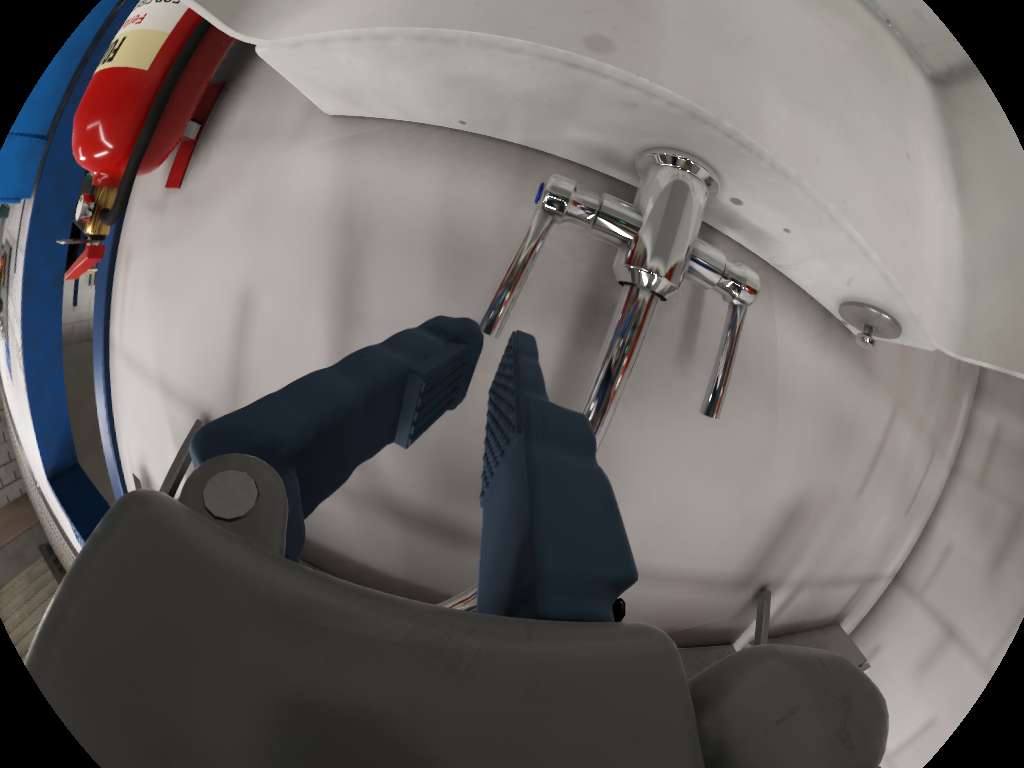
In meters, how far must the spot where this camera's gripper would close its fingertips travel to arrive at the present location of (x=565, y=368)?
0.108

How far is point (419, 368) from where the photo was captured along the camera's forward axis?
8.9 centimetres

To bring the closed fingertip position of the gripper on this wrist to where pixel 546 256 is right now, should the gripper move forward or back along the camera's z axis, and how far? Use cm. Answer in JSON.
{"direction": "forward", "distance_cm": 8.2}

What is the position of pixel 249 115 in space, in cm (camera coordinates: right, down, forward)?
(-26.6, -27.2, 19.1)

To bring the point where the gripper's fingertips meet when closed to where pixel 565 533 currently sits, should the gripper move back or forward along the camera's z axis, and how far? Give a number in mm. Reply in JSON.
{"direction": "back", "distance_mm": 91}

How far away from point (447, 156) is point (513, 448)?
230 millimetres

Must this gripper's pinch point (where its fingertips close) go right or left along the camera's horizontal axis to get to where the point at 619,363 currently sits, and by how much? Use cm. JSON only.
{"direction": "right", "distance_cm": 6.4}

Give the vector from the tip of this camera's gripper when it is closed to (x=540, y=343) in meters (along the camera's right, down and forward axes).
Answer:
(0.026, -0.019, 0.095)

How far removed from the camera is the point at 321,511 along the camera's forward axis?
0.914ft

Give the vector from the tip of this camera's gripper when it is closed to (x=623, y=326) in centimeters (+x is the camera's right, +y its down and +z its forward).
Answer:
(6.6, -2.1, 3.0)

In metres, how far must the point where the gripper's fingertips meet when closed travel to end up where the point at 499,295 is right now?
0.048

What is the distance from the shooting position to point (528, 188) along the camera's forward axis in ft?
0.705

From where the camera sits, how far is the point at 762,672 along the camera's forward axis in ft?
0.088

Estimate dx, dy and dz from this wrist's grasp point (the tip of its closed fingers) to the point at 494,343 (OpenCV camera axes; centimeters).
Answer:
(-0.7, -1.9, 9.6)

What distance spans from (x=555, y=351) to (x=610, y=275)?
0.225ft

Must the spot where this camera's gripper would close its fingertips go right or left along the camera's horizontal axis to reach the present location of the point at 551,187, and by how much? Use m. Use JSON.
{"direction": "right", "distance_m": 0.026}

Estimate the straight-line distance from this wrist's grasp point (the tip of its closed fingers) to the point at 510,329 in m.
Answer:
0.098

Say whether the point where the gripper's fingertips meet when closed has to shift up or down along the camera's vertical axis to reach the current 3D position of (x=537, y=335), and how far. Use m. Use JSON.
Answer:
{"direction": "up", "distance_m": 0.025}

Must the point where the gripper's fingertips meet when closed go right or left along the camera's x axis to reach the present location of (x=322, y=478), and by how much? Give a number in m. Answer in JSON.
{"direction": "left", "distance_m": 0.037}

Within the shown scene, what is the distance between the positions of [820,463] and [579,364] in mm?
312
